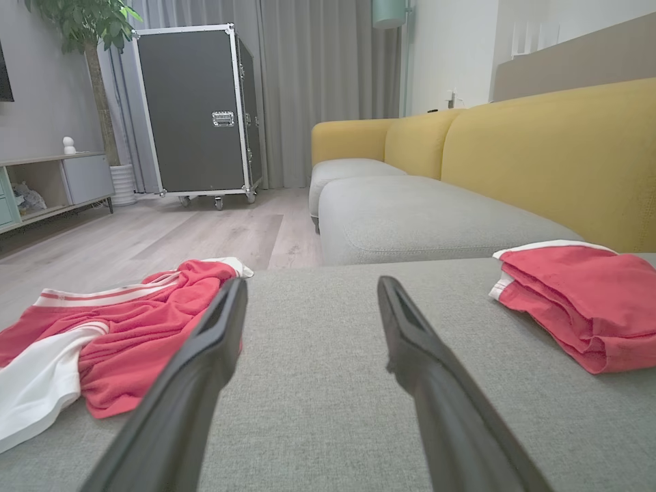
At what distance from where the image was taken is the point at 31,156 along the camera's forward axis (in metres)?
2.26

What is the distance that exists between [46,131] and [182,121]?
106.3 centimetres

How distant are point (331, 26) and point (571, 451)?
12.983 feet

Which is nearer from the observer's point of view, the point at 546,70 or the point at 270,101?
the point at 546,70

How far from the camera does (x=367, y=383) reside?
26.1 cm

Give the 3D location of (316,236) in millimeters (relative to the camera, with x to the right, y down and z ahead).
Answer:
(-73, -58, 1998)

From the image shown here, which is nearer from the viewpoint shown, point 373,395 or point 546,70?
point 373,395

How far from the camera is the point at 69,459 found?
7.87 inches

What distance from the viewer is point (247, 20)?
3323mm

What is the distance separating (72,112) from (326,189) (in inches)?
103.00

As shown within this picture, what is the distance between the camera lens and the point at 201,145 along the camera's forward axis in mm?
2546

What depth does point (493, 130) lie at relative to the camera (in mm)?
1260

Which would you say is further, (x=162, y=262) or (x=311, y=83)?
(x=311, y=83)

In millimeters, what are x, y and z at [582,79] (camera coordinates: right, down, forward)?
(919, -602, 1240)

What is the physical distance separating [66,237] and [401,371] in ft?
8.62

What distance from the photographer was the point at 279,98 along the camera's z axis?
139.76 inches

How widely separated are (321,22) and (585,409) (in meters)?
3.94

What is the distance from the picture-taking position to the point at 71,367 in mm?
234

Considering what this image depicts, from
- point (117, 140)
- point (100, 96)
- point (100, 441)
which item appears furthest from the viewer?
point (117, 140)

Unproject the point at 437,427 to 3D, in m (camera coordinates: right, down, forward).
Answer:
(0.021, 0.035, 0.064)

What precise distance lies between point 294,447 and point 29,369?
20.6 centimetres

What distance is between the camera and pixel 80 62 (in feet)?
9.33

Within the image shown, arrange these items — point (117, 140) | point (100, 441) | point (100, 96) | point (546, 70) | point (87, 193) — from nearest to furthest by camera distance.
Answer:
point (100, 441), point (546, 70), point (87, 193), point (100, 96), point (117, 140)
